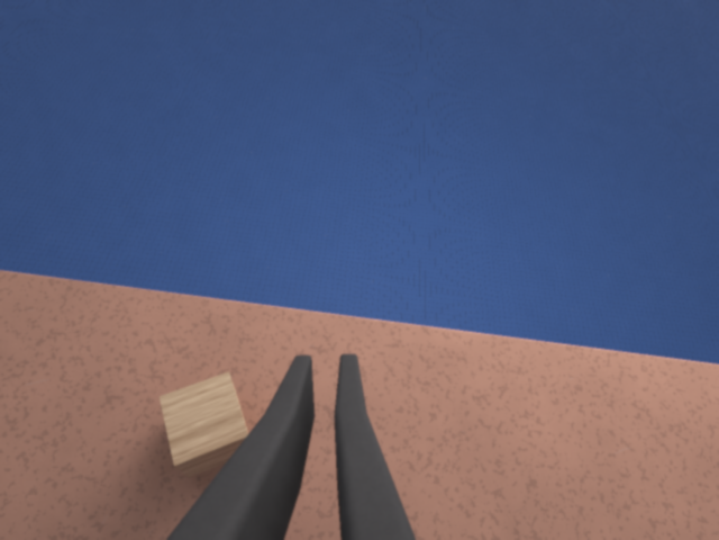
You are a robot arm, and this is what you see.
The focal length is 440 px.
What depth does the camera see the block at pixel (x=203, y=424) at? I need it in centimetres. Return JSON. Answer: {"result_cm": 24.9}
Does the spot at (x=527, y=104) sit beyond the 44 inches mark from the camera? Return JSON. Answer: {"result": true}
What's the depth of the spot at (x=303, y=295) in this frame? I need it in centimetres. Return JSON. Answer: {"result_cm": 126.2}
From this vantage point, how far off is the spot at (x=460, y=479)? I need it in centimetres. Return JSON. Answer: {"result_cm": 28.8}
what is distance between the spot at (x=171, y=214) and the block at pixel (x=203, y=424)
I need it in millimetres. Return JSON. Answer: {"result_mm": 1243}
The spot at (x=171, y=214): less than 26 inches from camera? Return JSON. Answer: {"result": false}
